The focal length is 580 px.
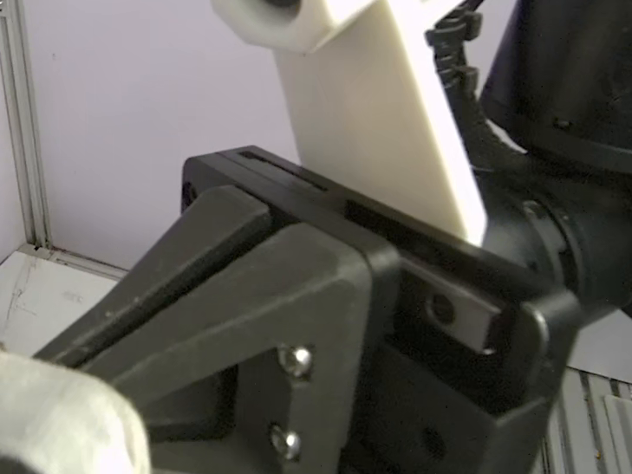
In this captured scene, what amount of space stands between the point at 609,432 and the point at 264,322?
75.3 cm

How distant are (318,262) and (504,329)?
36 mm

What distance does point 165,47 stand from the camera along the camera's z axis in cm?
70.4

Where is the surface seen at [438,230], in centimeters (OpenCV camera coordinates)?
(2.4, -0.2, 14.1)

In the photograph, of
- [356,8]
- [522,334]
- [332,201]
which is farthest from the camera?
[332,201]

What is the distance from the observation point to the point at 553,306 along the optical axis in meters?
0.126

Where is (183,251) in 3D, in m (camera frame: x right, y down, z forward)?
(-0.032, 0.003, 0.135)

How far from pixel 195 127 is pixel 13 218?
0.343 meters

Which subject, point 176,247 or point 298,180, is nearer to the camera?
point 176,247

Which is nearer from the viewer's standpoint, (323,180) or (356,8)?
(356,8)

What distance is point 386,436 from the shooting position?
14.7cm

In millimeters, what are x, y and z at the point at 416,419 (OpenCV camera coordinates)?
(19, 36, 140)

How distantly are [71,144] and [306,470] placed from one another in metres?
0.777

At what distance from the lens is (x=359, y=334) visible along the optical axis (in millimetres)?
130

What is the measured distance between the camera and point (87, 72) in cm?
74.1

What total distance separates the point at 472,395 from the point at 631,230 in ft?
0.308

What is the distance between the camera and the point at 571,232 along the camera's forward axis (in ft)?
0.598

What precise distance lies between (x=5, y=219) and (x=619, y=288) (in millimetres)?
830

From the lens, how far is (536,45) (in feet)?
0.583

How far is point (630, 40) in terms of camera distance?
0.539 feet

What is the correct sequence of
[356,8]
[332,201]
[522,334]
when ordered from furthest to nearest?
1. [332,201]
2. [522,334]
3. [356,8]

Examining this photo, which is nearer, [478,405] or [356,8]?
[356,8]

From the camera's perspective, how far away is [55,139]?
31.72 inches
